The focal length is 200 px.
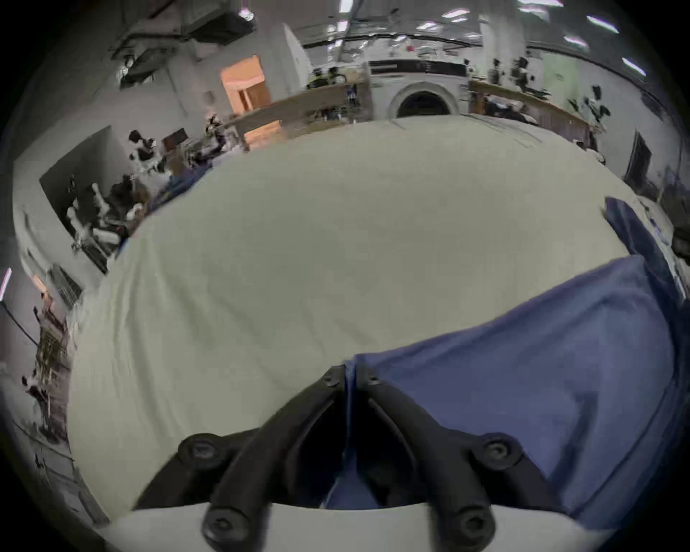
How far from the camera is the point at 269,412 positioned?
0.381 feet

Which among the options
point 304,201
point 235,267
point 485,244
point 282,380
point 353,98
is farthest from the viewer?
point 353,98

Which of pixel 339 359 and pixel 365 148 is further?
pixel 365 148

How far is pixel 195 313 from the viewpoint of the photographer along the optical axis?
183 millimetres

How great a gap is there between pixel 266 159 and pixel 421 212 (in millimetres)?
509

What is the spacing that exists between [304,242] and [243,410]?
0.552ft

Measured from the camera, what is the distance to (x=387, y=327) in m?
0.140

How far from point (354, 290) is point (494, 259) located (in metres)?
0.131

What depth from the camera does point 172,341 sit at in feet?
0.543

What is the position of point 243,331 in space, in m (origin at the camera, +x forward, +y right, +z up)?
(0.160, -0.088, -0.048)

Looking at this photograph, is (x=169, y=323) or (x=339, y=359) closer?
(x=339, y=359)

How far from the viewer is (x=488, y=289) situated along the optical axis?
13.8cm

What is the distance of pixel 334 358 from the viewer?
13.3cm

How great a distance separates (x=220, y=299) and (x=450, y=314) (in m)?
0.212

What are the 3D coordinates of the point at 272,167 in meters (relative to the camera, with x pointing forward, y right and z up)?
(0.424, -0.172, 0.261)

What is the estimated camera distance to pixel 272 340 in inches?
5.93

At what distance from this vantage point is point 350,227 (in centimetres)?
21.4

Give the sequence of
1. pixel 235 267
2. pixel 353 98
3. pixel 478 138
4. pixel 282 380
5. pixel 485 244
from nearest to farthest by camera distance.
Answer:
pixel 282 380
pixel 485 244
pixel 235 267
pixel 478 138
pixel 353 98

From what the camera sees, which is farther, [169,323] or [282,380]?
[169,323]

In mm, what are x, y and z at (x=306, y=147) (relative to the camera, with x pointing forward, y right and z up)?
(482, -105, 353)

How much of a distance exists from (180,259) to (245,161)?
18.76 inches

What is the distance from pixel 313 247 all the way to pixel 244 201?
21.8 cm

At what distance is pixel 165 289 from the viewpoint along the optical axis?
221mm
